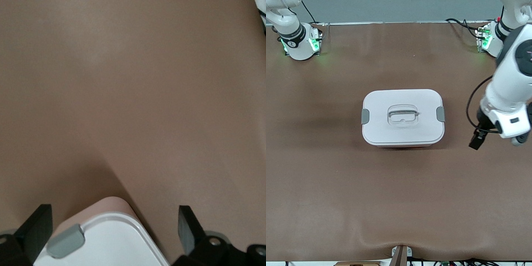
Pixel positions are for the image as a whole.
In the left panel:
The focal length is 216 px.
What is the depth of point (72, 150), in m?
0.49
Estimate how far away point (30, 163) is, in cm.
48.7
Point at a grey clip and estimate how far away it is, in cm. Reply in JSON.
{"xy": [66, 241], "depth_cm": 34.5}
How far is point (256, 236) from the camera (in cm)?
52.8
